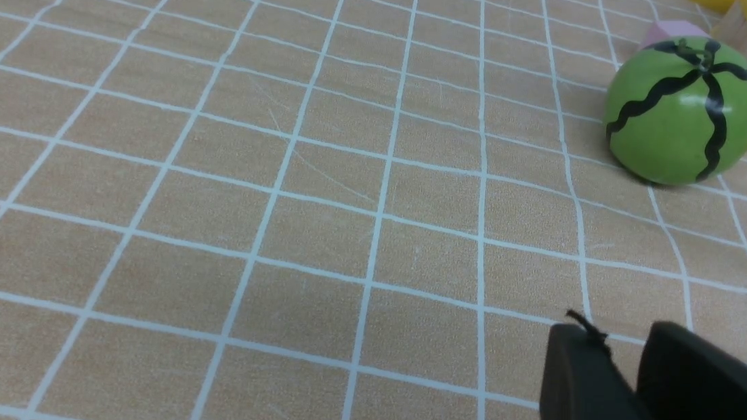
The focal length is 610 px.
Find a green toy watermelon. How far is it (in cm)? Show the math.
Location: (685, 105)
Edge pixels: (664, 41), (703, 179)
Apparent size = sqrt((703 - 664)**2 + (179 - 41)**2) = 143 px
Real size ~ 7.2 cm
Depth = focal length * real size / apparent size = 610 * 7.2 / 143 = 30.7 cm
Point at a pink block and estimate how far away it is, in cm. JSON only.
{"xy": [678, 26], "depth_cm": 40.4}
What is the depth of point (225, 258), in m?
0.240
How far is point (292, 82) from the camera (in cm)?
32.7
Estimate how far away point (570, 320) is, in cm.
25.7
